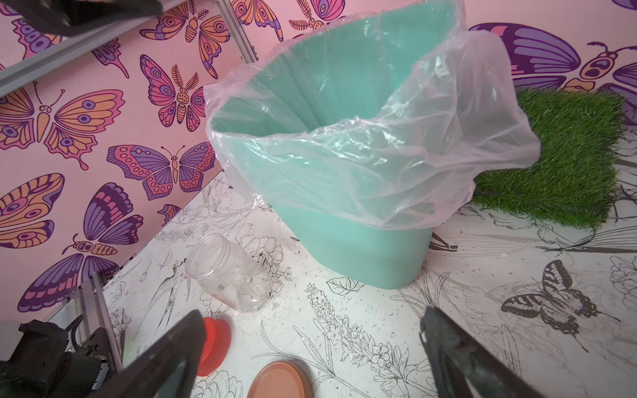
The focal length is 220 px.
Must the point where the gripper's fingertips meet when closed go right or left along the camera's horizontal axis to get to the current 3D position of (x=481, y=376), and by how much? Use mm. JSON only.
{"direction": "right", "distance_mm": 48}

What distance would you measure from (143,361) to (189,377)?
25 mm

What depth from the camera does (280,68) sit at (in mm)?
297

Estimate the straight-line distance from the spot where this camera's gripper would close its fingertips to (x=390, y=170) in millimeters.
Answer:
83

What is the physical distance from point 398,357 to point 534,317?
0.499 feet

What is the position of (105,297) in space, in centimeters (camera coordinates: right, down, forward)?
(-49.3, 22.6, 53.0)

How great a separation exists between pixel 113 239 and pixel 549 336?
88.7 cm

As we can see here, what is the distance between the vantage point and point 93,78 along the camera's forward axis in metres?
0.521

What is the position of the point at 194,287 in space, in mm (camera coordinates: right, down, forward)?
(-238, 173, 449)

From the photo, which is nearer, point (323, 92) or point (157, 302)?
point (323, 92)

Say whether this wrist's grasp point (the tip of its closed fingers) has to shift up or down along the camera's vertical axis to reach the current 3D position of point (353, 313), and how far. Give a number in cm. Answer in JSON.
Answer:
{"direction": "down", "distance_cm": 10.4}

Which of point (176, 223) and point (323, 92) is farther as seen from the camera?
point (176, 223)

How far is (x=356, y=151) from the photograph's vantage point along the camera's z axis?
12.6 centimetres

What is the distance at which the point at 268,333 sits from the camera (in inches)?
13.29

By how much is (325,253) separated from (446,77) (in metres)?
0.236

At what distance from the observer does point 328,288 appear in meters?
0.349

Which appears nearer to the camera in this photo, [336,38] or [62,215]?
[336,38]

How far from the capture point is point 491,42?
0.442 ft

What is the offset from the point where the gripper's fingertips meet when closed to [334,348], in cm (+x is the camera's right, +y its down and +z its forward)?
(2.8, 13.7, 20.0)

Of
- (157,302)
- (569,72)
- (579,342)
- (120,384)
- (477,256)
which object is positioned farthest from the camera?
(157,302)

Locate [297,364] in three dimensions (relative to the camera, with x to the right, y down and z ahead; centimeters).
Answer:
(-2.0, 20.9, 29.5)

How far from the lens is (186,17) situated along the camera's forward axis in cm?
62.2

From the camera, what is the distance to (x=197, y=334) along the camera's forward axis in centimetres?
9.1

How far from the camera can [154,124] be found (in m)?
0.626

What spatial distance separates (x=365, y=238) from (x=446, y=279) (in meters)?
0.162

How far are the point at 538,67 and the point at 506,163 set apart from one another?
41.0 centimetres

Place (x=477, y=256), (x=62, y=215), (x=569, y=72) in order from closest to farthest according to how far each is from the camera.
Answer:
(x=477, y=256) < (x=569, y=72) < (x=62, y=215)
